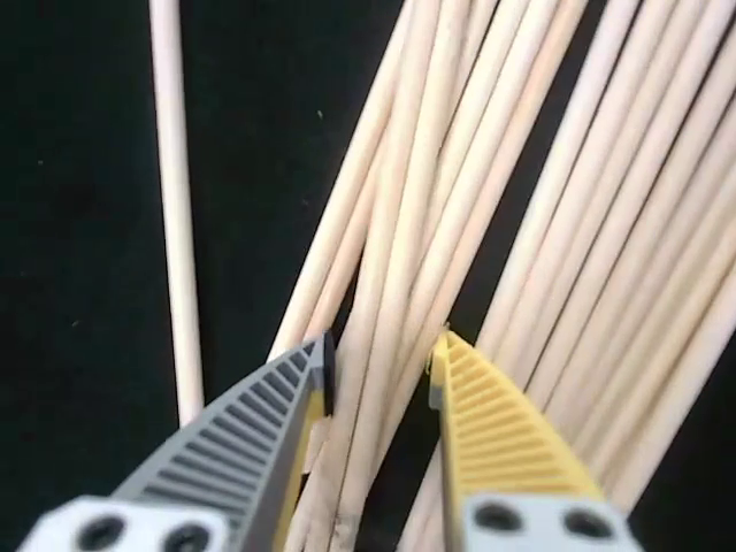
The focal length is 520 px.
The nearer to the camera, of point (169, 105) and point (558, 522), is point (558, 522).
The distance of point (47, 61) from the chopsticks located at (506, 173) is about 10.3 centimeters.
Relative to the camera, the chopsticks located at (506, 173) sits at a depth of 11.3 centimeters.
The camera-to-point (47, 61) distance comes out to 11.4 centimeters.
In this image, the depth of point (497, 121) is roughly 11.0 centimeters.
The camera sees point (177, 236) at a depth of 11.9 centimeters.
